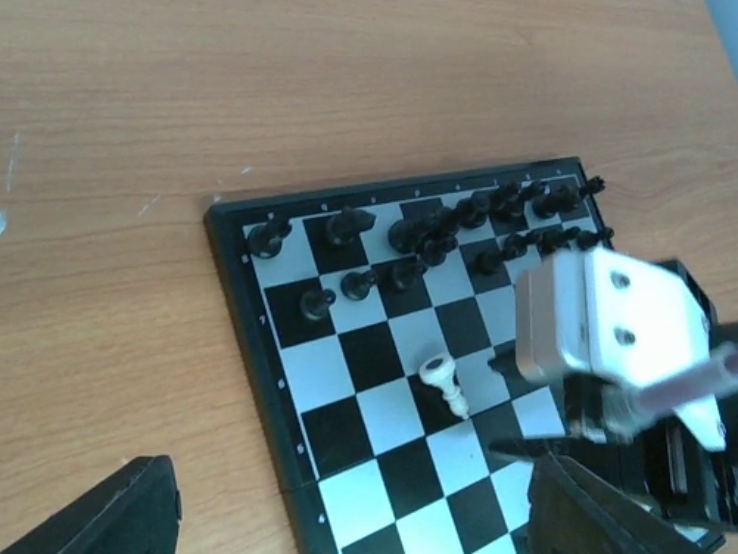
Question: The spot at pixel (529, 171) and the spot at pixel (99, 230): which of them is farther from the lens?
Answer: the spot at pixel (529, 171)

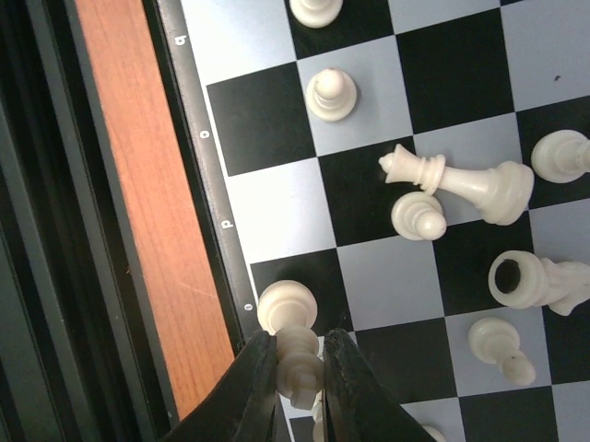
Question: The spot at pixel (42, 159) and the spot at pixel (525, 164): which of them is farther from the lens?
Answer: the spot at pixel (42, 159)

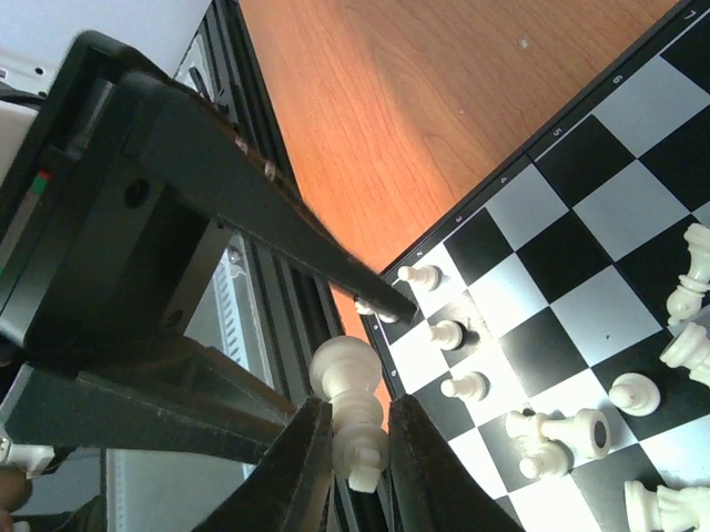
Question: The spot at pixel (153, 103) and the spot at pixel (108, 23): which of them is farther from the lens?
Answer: the spot at pixel (108, 23)

